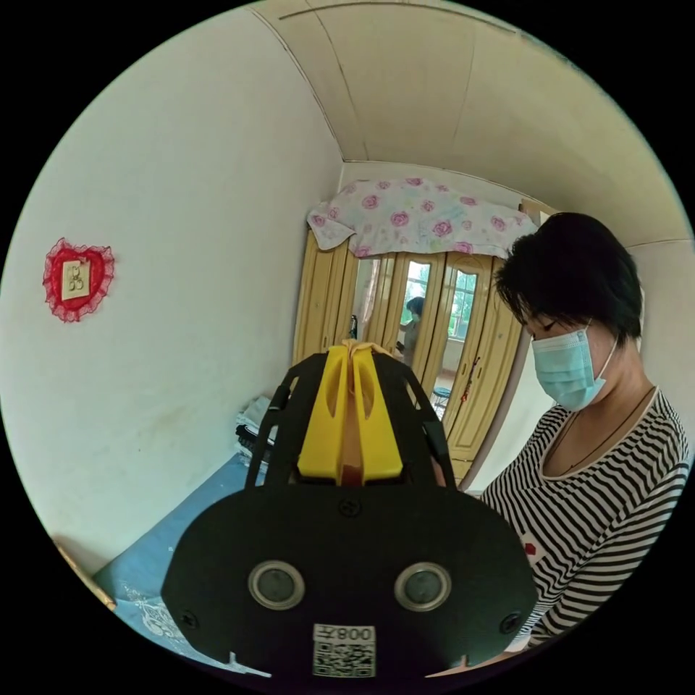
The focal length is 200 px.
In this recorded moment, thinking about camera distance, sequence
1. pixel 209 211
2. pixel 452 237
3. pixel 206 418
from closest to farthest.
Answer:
pixel 209 211 < pixel 206 418 < pixel 452 237

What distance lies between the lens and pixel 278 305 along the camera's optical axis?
76.80 inches

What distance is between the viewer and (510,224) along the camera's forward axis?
152.7 cm

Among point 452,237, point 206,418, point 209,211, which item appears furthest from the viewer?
point 452,237

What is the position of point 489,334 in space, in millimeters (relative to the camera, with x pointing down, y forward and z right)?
(-226, 1937, 1561)

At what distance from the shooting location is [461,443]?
2273 millimetres

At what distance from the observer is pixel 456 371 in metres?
2.150

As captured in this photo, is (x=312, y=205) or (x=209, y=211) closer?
(x=209, y=211)

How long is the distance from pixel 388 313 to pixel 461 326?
827 mm

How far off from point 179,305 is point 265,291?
89.3 cm

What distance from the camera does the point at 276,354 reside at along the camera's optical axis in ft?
7.025

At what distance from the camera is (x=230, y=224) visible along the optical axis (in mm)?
1031

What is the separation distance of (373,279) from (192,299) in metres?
1.685

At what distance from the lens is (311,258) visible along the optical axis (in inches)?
81.88

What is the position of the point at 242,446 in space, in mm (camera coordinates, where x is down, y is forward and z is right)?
(787, 1500, -912)

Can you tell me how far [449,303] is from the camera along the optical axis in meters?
1.985

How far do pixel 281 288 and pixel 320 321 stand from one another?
0.549 m

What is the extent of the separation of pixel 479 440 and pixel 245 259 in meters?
3.224

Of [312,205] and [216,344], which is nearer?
[216,344]

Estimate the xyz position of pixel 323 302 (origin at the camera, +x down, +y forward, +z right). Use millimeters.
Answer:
(-560, 2156, -273)

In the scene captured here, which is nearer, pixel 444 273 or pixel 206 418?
pixel 206 418

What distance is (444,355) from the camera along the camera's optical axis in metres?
2.156

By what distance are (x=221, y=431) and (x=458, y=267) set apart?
2740 millimetres
